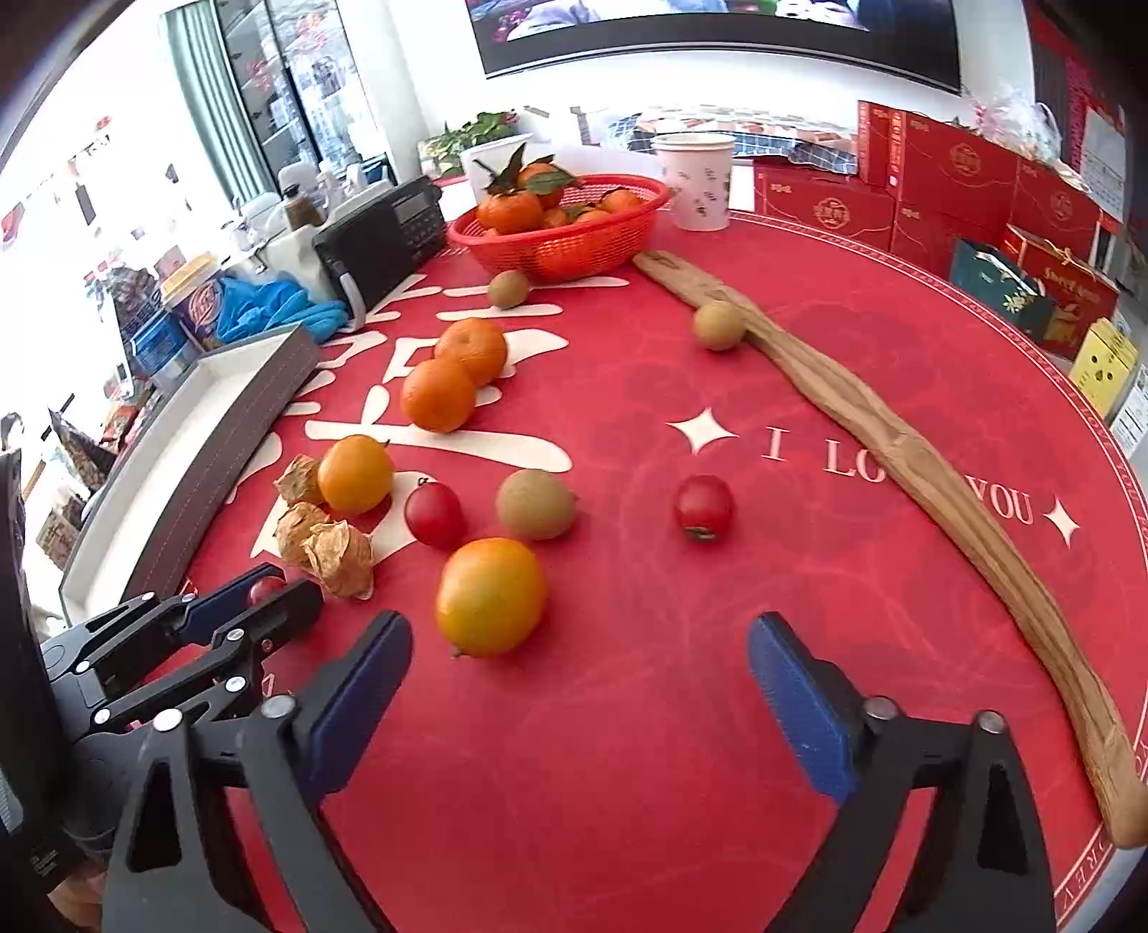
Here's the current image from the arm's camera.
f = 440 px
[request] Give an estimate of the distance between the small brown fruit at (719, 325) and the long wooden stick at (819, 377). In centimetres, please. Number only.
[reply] 5.5
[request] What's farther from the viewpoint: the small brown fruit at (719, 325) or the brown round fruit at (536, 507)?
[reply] small brown fruit
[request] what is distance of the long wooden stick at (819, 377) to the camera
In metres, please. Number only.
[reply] 0.180
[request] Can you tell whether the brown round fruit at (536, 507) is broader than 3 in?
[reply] no
